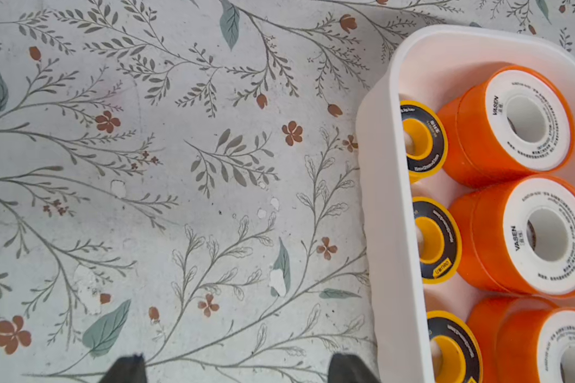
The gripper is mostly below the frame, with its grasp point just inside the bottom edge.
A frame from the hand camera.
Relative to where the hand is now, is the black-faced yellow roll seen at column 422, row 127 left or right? right
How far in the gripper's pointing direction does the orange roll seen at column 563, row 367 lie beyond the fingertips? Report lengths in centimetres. 8.7 centimetres
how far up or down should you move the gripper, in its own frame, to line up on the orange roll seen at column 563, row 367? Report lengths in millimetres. down: 117 millimetres
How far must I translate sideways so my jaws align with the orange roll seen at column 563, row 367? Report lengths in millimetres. right: 197 millimetres
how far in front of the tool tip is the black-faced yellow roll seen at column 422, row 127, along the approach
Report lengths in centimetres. 18.8 centimetres
